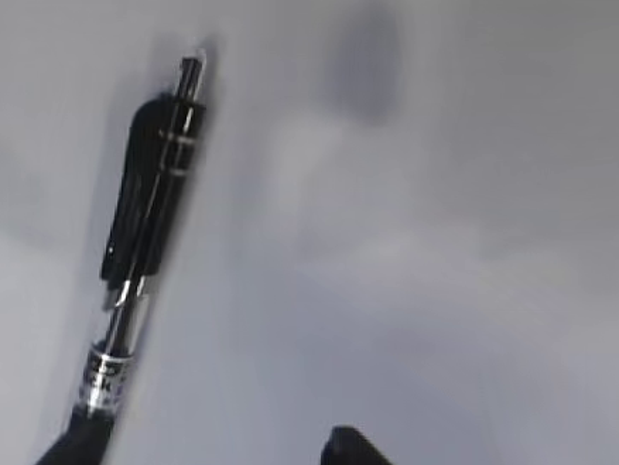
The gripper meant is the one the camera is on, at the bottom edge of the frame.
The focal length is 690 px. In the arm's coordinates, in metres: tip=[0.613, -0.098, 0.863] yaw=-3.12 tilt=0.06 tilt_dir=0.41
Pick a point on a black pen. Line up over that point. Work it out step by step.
Black pen: pixel (167, 125)
Where the gripper would land: (212, 288)
Gap right in the picture: about -0.011 m
Gap up in the picture: about 0.042 m
Picture right, in the arm's axes = (cos(yaw), sin(yaw)) = (cos(-3.12), sin(-3.12)) = (-1.000, -0.022)
Picture up, in the arm's axes = (-sin(yaw), cos(yaw)) = (0.022, -1.000)
Move = gap right * picture right + gap up * picture up = -0.011 * (-1.000, -0.022) + 0.042 * (0.022, -1.000) = (0.012, -0.042) m
New position = tip + move = (0.613, -0.098) + (0.012, -0.042) = (0.625, -0.140) m
Distance to move = sqrt(0.012^2 + (-0.042)^2) = 0.044 m
Lined up before moving (within 0.02 m)? 0.044 >= 0.02, so no
